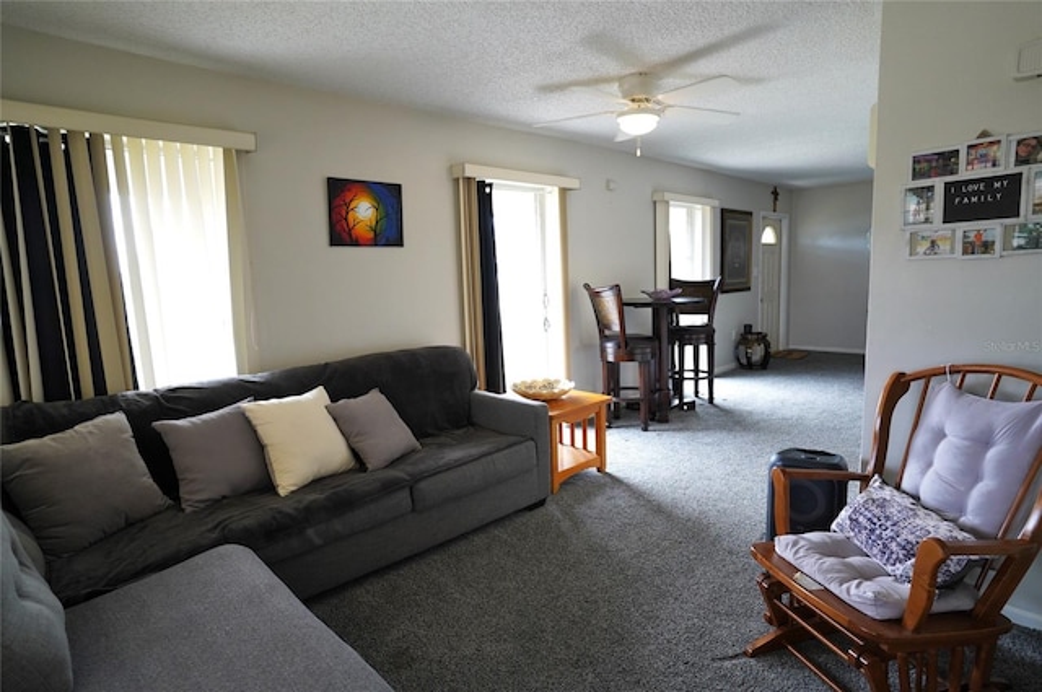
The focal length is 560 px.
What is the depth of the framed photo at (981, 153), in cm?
190.0
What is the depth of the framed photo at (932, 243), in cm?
203.0
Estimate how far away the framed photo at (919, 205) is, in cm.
203.9
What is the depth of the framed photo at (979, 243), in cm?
193.6
